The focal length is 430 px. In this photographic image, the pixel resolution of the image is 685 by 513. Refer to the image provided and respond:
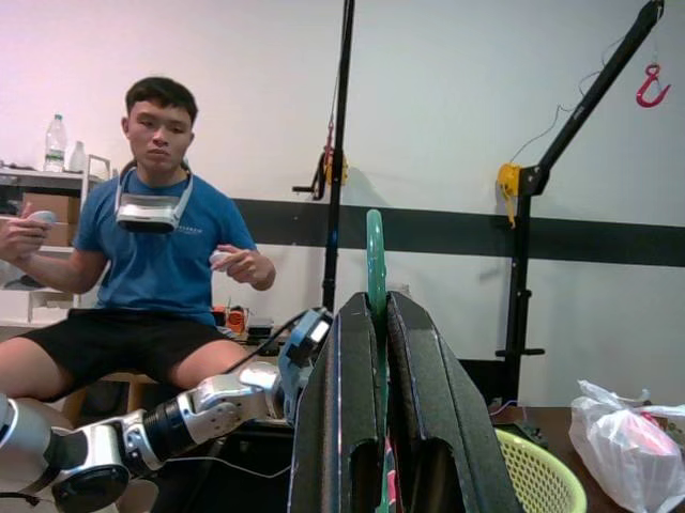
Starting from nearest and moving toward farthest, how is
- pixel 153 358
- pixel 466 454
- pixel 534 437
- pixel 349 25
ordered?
pixel 466 454, pixel 534 437, pixel 153 358, pixel 349 25

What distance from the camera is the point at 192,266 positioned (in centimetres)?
123.0

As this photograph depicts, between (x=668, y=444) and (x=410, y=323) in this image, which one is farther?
(x=668, y=444)

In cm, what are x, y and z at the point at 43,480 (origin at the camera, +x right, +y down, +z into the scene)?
(-27.0, 20.8, 38.7)

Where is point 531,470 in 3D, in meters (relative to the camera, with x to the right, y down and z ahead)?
(0.309, 0.362, 0.701)

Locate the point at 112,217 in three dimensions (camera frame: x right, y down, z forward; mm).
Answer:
(-630, -90, 1175)

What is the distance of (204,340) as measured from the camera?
1114 mm

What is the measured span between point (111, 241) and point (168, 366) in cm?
38.3

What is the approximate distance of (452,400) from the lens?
0.07 m

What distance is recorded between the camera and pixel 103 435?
0.43 metres

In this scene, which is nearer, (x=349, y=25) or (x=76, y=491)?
(x=76, y=491)

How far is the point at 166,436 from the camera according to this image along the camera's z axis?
0.45m

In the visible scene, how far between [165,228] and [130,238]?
0.12 m

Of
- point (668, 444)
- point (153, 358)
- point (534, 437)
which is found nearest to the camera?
point (668, 444)

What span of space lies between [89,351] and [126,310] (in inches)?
5.51

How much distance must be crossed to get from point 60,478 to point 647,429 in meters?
0.88

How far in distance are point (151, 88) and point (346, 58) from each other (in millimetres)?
728

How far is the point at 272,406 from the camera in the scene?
48.1 cm

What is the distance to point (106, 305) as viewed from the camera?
1186 millimetres

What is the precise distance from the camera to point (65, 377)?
3.312ft

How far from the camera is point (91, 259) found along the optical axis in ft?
4.00

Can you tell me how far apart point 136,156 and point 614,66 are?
5.323 feet

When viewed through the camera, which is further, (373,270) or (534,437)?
(534,437)
